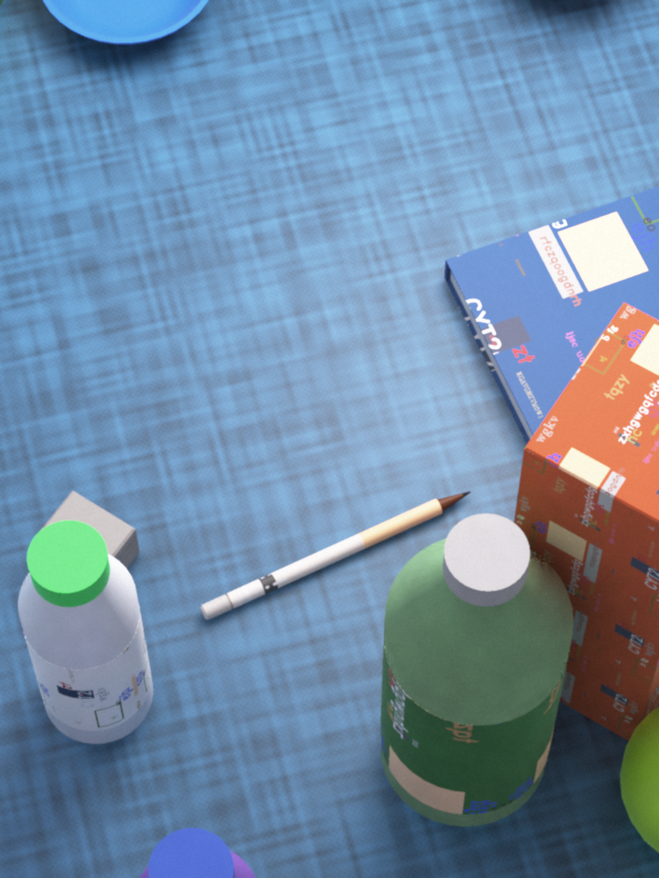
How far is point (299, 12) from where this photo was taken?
121.7 cm

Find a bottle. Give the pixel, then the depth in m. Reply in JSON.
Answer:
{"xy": [85, 634], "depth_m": 0.951}

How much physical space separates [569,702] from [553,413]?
19.5cm

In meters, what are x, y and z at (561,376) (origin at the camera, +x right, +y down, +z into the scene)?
(0.102, -0.027, 1.102)

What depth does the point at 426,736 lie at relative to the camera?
0.947 metres

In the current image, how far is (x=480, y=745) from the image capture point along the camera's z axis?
0.941m

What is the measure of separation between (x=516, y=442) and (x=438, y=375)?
1.89 inches

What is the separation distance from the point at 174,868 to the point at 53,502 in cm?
25.9

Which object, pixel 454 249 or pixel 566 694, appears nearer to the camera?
pixel 566 694

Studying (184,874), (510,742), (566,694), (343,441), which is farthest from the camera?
(343,441)

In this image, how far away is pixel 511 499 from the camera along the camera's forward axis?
3.584 feet

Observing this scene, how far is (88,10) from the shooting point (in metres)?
1.213

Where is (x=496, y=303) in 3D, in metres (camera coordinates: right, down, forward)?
(0.075, -0.061, 1.120)

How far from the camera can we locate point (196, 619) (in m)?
1.066

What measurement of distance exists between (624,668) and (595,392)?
0.464 ft

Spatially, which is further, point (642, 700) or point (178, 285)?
point (178, 285)

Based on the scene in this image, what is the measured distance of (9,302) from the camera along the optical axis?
1.141m

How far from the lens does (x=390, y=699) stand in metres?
0.956
